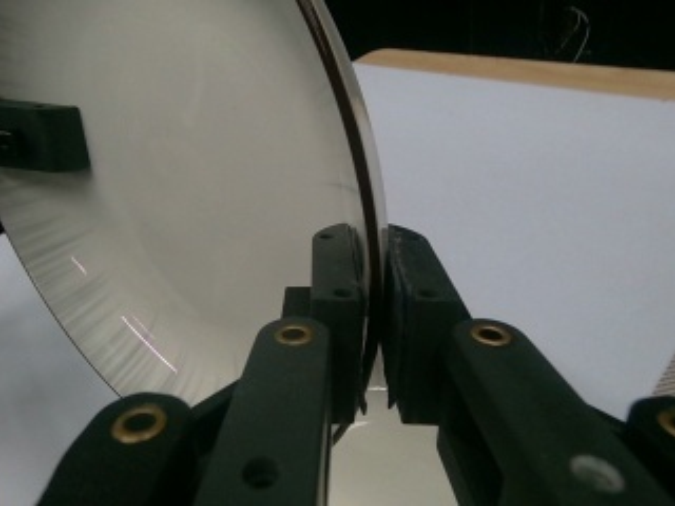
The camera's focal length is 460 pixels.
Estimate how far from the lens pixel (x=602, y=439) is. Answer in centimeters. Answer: Maybe 5.0cm.
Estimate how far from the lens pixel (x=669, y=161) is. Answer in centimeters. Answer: Roughly 30.2cm from the viewpoint.
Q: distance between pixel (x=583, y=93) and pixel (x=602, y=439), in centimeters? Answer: Just about 42.2cm.
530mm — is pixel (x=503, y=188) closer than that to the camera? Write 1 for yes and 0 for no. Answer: 1
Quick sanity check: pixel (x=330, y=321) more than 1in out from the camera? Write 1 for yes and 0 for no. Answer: 1
